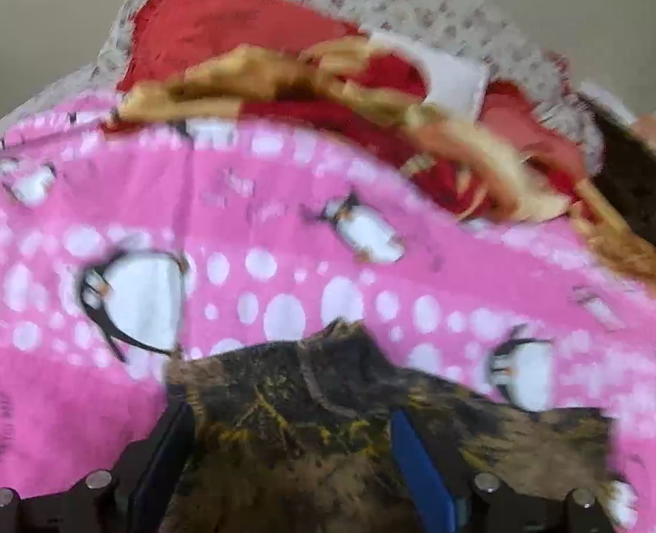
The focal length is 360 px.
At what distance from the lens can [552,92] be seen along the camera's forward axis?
768 millimetres

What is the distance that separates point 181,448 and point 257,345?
0.152 ft

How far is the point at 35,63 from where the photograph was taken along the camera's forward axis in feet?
2.401

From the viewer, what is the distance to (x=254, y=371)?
116 mm

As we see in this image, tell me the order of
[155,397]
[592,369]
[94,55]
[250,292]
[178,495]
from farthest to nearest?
[94,55]
[592,369]
[250,292]
[155,397]
[178,495]

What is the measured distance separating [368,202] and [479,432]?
130 millimetres

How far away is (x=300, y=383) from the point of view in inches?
4.56

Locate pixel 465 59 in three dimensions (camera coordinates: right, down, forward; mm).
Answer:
(324, -483, 682)

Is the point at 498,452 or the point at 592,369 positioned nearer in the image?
the point at 498,452

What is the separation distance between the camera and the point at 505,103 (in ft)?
2.379

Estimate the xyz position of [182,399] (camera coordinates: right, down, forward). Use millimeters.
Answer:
(-50, 45, 110)

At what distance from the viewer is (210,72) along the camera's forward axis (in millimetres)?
215

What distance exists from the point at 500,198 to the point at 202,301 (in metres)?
0.224

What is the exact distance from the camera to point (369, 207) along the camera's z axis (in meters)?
0.194

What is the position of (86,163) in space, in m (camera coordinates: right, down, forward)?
(-0.135, -0.065, 0.166)

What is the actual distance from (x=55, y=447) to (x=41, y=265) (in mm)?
81

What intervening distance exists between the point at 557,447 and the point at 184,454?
16.2cm

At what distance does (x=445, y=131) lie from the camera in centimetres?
26.8

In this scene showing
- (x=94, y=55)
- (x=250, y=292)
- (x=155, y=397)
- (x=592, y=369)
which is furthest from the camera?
(x=94, y=55)

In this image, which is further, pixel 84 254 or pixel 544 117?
pixel 544 117

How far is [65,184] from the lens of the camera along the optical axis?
0.493ft

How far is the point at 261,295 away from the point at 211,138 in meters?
0.114

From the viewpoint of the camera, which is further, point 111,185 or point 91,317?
point 111,185
